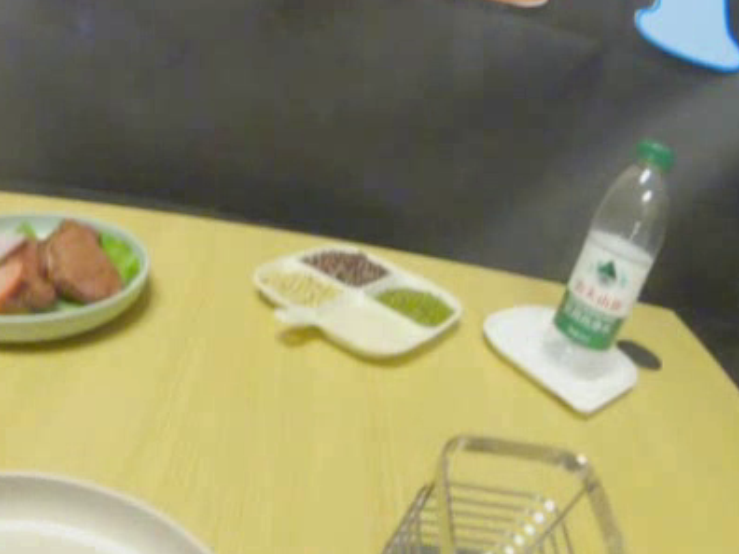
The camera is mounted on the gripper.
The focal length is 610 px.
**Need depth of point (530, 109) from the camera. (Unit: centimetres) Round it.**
Close to 74 centimetres.

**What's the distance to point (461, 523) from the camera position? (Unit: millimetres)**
Maybe 329 millimetres.

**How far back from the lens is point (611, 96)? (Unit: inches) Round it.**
Close to 29 inches.

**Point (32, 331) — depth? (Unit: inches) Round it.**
15 inches or so.

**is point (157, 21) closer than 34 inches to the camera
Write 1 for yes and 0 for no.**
1

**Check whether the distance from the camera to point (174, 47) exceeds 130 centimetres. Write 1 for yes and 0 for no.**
0

